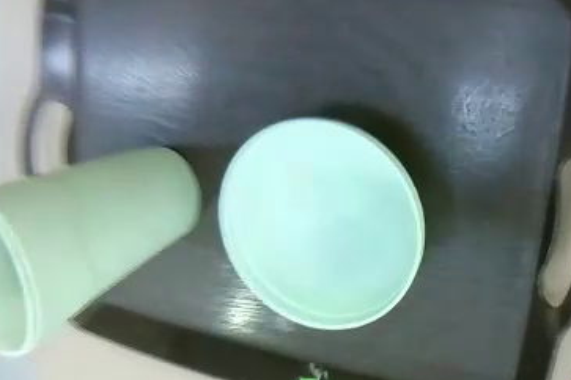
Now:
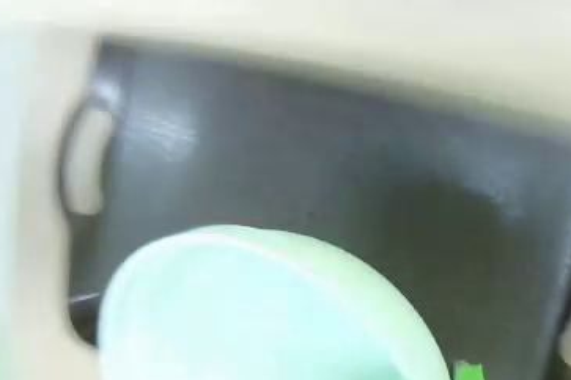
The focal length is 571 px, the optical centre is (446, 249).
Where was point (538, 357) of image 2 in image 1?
[521, 299]
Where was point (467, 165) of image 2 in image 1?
[419, 102]
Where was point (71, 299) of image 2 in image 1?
hidden
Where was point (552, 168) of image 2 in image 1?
[511, 95]
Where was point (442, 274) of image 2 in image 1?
hidden
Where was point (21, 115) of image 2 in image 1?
out of view
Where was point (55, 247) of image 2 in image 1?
hidden
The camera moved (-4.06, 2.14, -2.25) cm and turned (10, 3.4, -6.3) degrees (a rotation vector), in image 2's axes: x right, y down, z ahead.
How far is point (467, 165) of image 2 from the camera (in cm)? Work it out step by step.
Same point in image 1: (419, 102)
Lens distortion: small
Corrected for the turn = (419, 102) rotated by (-10, -3.4, 6.3) degrees = (397, 200)
Shift in x = 397 − 467 = -70 px
Pixels from centre = 397 − 446 = -49 px
Depth = (focal length × move right − pixels from centre × move ahead) / shift = (571 × (-4.06) − (-49) × (-2.25)) / (-70) = (-2318.26 − 110.25) / (-70) = -2428.51 / (-70) = 34.7 cm
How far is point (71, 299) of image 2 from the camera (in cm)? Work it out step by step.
Same point in image 1: hidden, so can't triangulate
Depth by eye ≈ 40.7 cm
